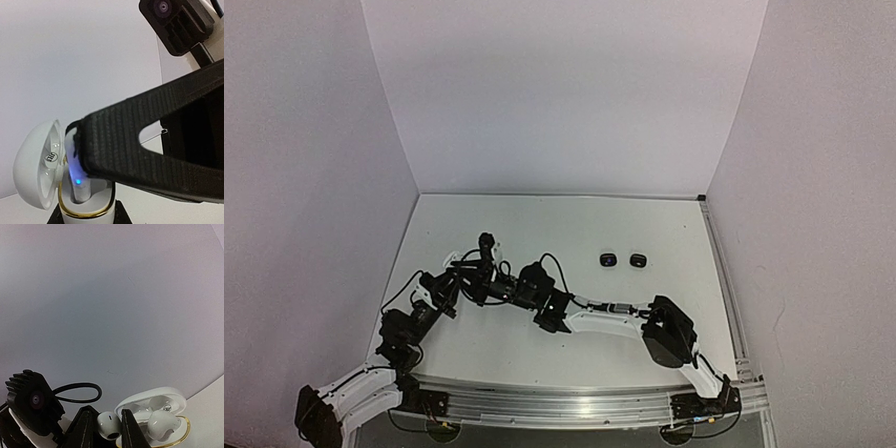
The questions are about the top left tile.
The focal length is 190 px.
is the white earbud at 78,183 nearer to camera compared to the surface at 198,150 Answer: Yes.
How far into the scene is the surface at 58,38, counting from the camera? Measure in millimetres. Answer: The camera is 604 millimetres from the surface at 58,38.
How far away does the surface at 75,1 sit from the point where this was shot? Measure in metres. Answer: The depth is 0.620 metres.
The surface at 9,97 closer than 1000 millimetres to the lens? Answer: Yes.
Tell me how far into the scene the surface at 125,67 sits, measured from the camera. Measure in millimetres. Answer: It's roughly 810 millimetres from the lens.
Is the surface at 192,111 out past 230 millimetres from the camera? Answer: No.
